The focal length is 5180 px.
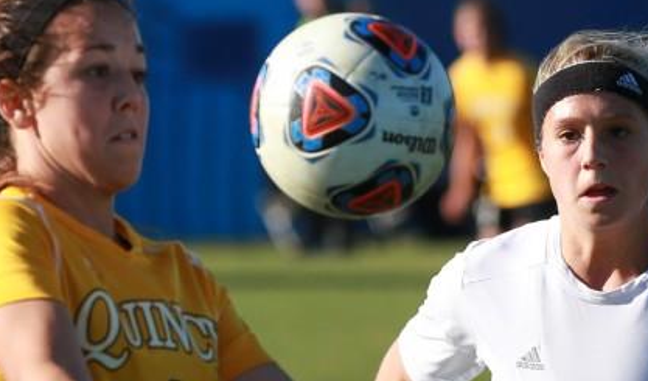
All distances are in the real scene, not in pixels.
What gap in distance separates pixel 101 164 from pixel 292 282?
117 ft

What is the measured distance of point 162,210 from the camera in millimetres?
54548

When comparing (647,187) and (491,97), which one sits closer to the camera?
(647,187)

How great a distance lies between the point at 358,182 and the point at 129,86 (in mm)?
2552

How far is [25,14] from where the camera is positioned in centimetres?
786

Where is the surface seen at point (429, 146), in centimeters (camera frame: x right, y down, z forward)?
(21, -9, 1037)

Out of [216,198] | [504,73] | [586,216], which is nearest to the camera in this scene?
[586,216]

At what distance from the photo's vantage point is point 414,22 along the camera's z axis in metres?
54.8

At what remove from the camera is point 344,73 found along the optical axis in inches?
411

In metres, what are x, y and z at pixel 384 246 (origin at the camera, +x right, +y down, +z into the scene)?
(0.63, 0.58, 53.78)

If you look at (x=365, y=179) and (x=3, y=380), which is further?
(x=365, y=179)

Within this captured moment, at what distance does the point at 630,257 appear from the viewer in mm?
9608

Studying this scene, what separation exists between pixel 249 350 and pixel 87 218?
0.40m

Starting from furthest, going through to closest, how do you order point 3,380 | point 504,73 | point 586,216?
point 504,73 > point 586,216 > point 3,380

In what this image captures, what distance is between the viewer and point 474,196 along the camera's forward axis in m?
35.6

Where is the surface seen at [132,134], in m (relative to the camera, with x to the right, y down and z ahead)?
(-0.29, -0.08, 7.80)

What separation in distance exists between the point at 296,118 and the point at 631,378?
1350 mm

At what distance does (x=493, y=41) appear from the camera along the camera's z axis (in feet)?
99.0

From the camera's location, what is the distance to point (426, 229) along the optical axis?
5502cm

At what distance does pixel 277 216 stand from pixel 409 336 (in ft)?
139

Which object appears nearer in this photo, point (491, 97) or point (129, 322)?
point (129, 322)

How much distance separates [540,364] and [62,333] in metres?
2.41

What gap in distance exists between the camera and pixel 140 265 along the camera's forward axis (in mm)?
7928
